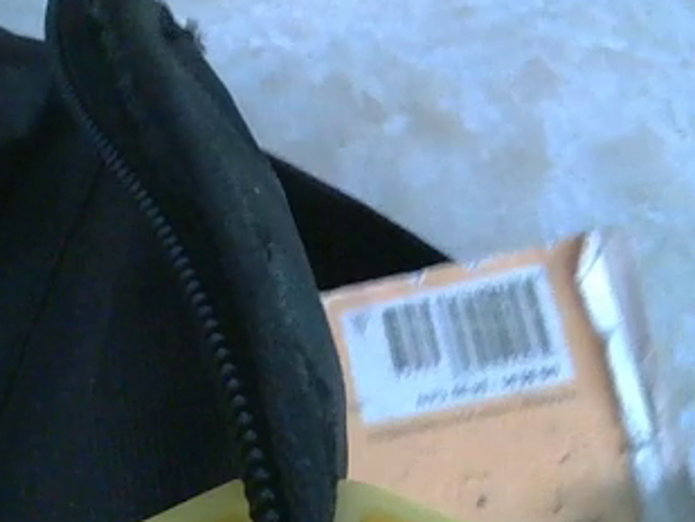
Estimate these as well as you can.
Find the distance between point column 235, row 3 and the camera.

About 49.0cm.

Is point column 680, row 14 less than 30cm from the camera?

Nope

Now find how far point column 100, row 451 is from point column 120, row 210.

They're about 9.3cm apart.

